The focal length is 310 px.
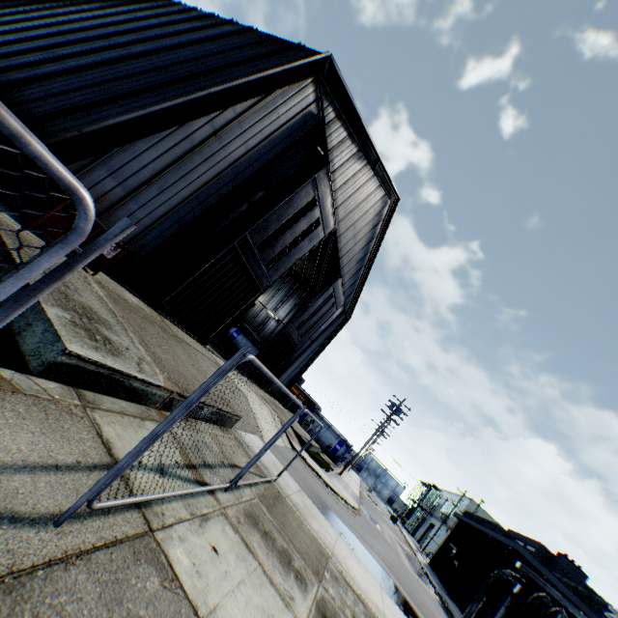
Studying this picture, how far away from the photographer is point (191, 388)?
25.3 ft

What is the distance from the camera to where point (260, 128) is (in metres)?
11.4

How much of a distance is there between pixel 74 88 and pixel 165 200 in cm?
383

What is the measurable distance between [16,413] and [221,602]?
310 cm

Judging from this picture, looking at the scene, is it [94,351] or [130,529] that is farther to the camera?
[94,351]

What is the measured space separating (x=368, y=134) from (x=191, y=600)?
17587mm

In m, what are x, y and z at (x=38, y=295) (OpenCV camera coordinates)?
(-1.25, -0.06, 1.43)

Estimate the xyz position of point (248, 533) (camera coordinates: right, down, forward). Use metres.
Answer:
(-1.06, 3.93, 5.41)

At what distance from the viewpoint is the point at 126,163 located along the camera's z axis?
8984 mm

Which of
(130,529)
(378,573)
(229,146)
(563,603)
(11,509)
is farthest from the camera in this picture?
(378,573)

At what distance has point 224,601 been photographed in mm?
3621

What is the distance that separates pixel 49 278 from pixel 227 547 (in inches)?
188

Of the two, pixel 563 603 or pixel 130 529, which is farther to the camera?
pixel 563 603

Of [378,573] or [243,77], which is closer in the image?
[243,77]

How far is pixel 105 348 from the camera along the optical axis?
17.1 ft

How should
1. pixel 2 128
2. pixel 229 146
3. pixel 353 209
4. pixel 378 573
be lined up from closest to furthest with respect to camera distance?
pixel 2 128 → pixel 229 146 → pixel 378 573 → pixel 353 209

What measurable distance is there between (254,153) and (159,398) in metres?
9.67

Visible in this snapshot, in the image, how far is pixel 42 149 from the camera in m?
1.14

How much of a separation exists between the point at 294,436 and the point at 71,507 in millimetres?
20690

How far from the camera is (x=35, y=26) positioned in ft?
41.1

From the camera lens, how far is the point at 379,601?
851 centimetres

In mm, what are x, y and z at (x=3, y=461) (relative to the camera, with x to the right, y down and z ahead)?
(-2706, 1347, 2736)

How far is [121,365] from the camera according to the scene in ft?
16.9
